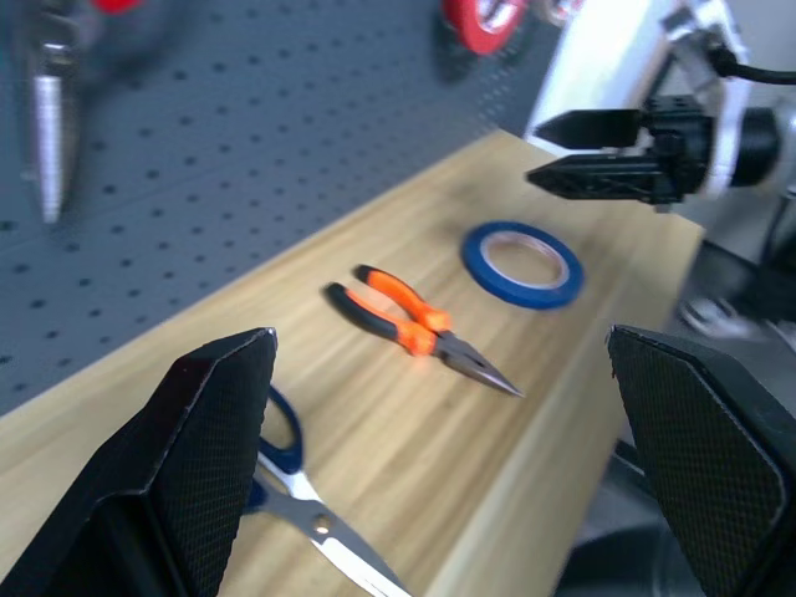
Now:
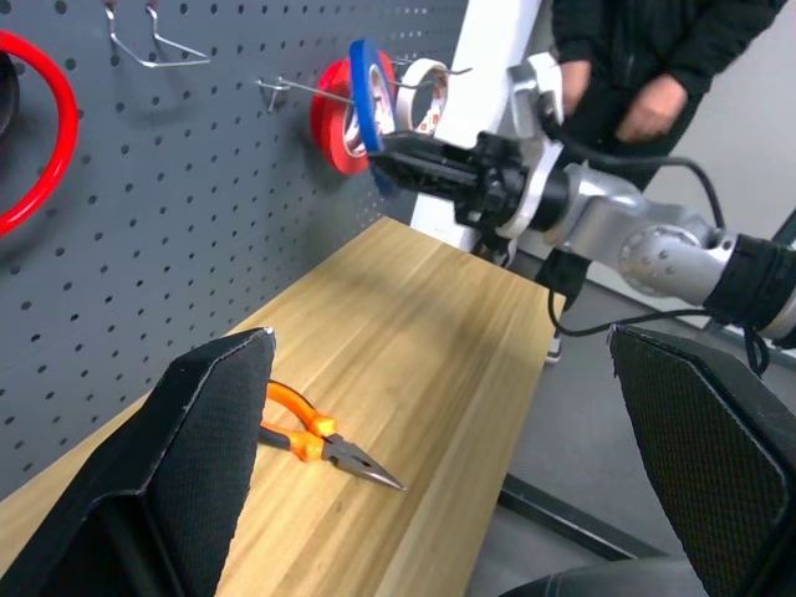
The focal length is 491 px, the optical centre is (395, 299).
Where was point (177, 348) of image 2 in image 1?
[284, 227]
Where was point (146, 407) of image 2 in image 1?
on the gripper
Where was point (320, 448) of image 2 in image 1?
[430, 341]
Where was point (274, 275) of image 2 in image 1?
[384, 168]
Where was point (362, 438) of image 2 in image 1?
[476, 338]
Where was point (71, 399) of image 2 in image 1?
[181, 257]
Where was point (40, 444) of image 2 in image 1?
[150, 299]
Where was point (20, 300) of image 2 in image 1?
[139, 123]
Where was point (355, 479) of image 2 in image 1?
[465, 379]
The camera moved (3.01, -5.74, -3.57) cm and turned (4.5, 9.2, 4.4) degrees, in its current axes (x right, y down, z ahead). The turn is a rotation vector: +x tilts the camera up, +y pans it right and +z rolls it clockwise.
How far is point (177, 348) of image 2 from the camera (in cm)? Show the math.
Same point in image 1: (284, 227)
Lens distortion: small
Corrected for the turn = (284, 227) rotated by (-4.5, -9.2, -4.4) degrees = (194, 276)
Shift in y = 276 - 348 = -72 px
Pixels from centre = 276 - 299 = -23 px
Depth = (focal length * move down - pixels from centre * move ahead) / shift = (491 * (-5.74) - (-23) * (-3.57)) / (-72) = (-2818.34 - 82.11) / (-72) = -2900.45 / (-72) = 40.3 cm
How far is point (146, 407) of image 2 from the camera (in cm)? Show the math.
Same point in image 1: it moves with the camera, so can't triangulate
Estimated depth: about 7.0 cm
